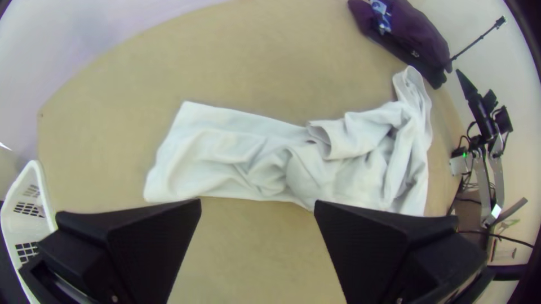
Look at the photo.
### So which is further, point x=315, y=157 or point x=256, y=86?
Point x=256, y=86

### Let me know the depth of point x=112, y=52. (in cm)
28.2 centimeters

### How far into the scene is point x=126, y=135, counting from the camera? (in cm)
25.6 centimeters

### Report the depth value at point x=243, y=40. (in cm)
32.5 centimeters

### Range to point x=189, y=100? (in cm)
28.3 centimeters

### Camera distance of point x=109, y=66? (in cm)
27.5 centimeters

